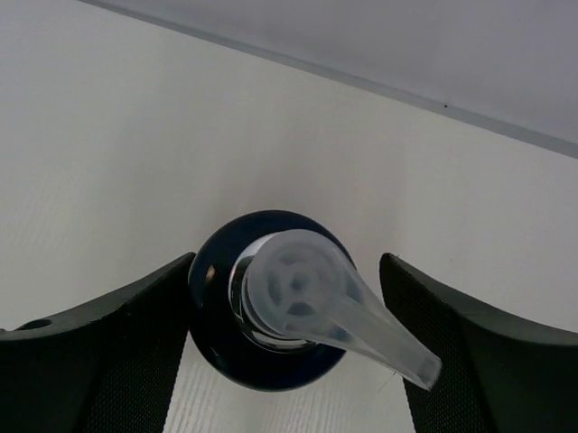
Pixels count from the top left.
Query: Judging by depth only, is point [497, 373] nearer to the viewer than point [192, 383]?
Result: yes
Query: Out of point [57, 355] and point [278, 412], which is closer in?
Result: point [57, 355]
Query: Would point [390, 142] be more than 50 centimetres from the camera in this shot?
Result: no
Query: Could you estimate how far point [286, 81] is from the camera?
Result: 29.7 centimetres
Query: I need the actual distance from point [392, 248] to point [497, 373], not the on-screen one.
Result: 21.0 centimetres
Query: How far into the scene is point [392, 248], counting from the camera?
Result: 27.0 centimetres
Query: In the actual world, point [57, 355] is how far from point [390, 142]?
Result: 27.9 centimetres
